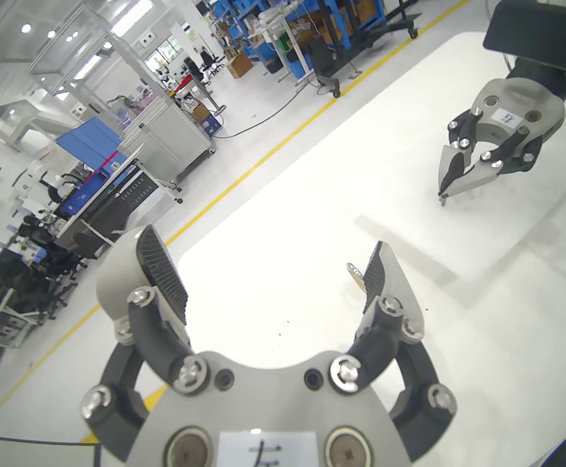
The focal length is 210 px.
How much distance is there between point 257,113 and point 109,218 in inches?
96.62

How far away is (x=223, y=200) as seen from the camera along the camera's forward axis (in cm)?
214.6

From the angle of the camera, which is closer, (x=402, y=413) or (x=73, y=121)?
(x=402, y=413)

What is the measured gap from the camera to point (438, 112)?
1.294 feet

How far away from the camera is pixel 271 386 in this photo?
0.189 feet

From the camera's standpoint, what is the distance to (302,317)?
32.8 cm

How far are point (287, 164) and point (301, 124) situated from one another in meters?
0.575

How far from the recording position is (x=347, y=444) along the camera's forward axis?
0.156 feet

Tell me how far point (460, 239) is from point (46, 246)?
5.001 m

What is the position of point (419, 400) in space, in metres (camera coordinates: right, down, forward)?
(0.047, 0.054, 0.064)

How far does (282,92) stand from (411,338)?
3513 millimetres

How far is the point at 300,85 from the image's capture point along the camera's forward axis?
273.9 centimetres

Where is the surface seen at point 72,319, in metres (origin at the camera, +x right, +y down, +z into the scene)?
(-2.714, 1.148, 2.656)

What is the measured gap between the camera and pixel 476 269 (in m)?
0.244

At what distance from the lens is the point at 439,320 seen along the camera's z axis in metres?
0.239

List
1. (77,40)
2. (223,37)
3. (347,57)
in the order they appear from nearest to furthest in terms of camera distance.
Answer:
(347,57) → (77,40) → (223,37)

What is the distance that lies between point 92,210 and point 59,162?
316.3 centimetres

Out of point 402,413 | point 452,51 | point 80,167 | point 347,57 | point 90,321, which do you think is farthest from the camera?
point 80,167

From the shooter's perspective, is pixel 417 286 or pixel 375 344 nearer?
pixel 375 344

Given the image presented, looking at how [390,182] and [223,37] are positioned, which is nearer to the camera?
[390,182]

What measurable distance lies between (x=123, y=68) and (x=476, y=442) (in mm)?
5135

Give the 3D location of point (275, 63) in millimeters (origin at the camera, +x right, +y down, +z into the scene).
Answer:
(7, -3090, 3711)

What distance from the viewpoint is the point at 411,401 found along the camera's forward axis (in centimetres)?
6.7
